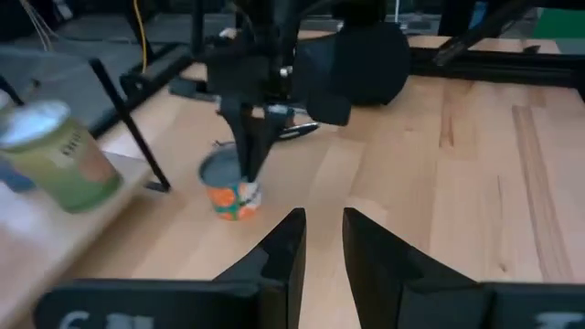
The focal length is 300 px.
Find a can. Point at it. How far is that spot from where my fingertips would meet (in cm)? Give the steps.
Where the fingertips would meet: at (322, 219), depth ≈ 11.0 cm
Can: at (234, 193), depth ≈ 31.6 cm
Ahead = object depth - fingertip depth = 31.6 - 11.0 = 20.6 cm
Right of the fingertips ≈ -7.5 cm
Down from the fingertips ≈ 0.8 cm
Straight-line distance = √(ahead² + right² + down²) = √(20.6² + (-7.5)² + 0.8²) = 21.9 cm
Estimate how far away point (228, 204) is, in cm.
32.4
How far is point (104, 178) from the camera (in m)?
0.319
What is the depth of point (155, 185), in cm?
39.7
